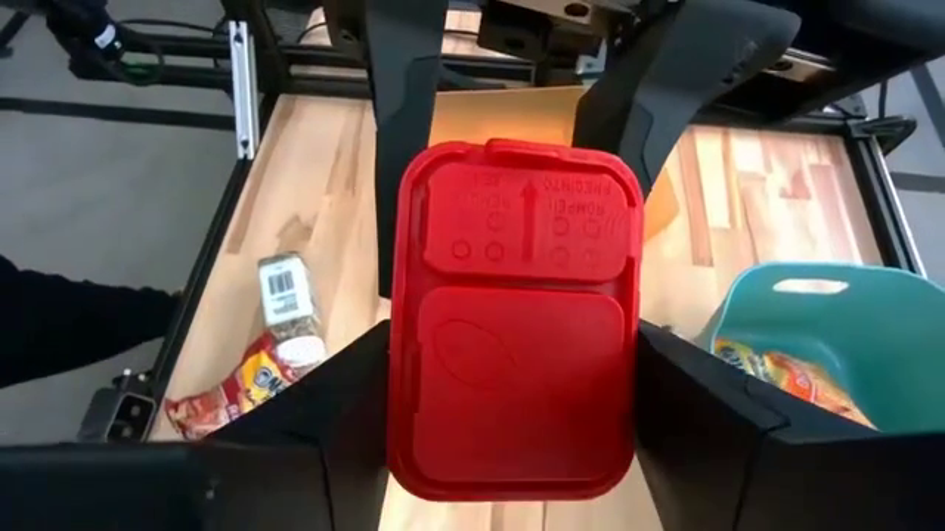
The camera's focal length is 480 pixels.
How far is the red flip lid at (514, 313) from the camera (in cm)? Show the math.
Actual size ≈ 6.4 cm
Opposite edges: (507, 499), (522, 142)
Size in the image = √((522 - 507)² + (499 - 142)²) = 357 px
Distance = focal length × actual size / size in the image = 480 × 6.4 / 357 = 8.6 cm
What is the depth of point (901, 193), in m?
1.604
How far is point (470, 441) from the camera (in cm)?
8.5
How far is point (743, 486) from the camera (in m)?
0.069
